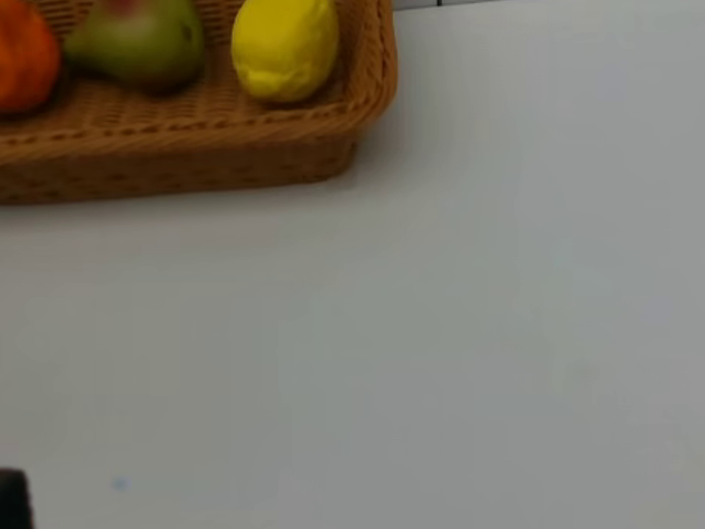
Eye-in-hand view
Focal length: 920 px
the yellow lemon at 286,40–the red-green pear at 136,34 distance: 9.3 centimeters
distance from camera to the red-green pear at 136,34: 56.2 centimeters
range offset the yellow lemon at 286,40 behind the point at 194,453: 11.0 centimeters
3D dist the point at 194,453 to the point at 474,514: 13.4 centimeters
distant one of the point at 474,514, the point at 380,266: the point at 380,266
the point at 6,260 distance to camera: 53.7 centimeters
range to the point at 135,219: 55.0 centimeters
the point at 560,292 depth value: 47.8 centimeters
